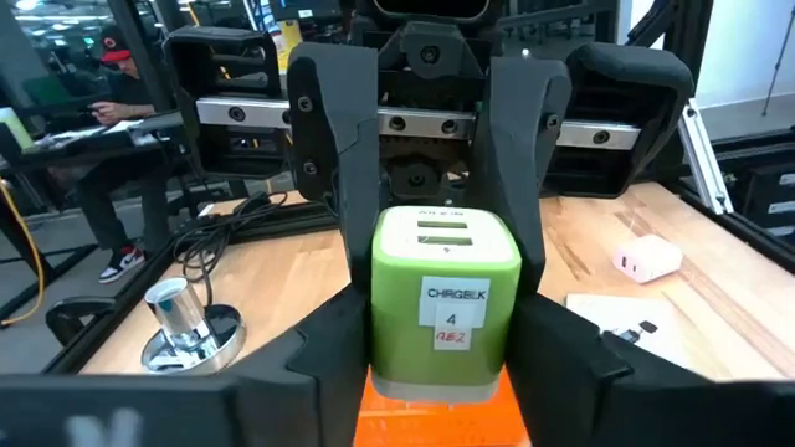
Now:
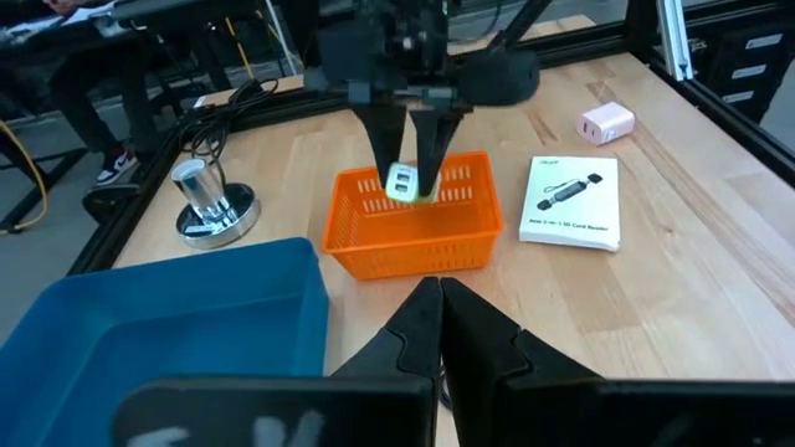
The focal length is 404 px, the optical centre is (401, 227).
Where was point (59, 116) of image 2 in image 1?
[79, 212]
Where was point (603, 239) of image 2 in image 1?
hidden
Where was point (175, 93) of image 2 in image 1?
[195, 197]
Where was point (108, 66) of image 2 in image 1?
[135, 170]
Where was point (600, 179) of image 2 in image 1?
[655, 328]
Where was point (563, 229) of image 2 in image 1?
hidden
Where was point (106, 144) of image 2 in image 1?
[116, 242]
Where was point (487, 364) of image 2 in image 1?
on the gripper
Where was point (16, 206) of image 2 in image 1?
[11, 301]
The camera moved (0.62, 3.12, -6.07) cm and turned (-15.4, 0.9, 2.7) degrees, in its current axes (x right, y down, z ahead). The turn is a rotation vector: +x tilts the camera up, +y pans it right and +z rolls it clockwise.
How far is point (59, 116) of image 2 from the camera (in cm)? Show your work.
Same point in image 1: (79, 212)
Lens distortion: small
Corrected for the turn = (79, 212) rotated by (15.4, -0.9, -2.7) degrees = (51, 115)
Parallax in x = 51 − 59 = -8 px, too small to triangulate
Depth by eye ≈ 308.6 cm
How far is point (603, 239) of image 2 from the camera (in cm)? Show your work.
Same point in image 1: hidden, so can't triangulate
Depth by eye ≈ 34.9 cm
